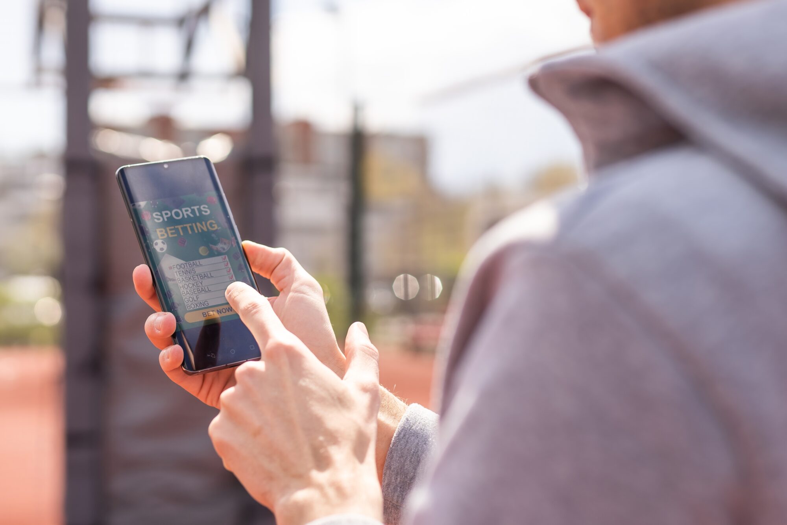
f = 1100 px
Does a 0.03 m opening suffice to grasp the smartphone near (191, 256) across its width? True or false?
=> False.
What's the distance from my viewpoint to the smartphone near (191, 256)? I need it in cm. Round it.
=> 76 cm.
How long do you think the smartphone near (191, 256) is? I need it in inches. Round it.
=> 6 in.
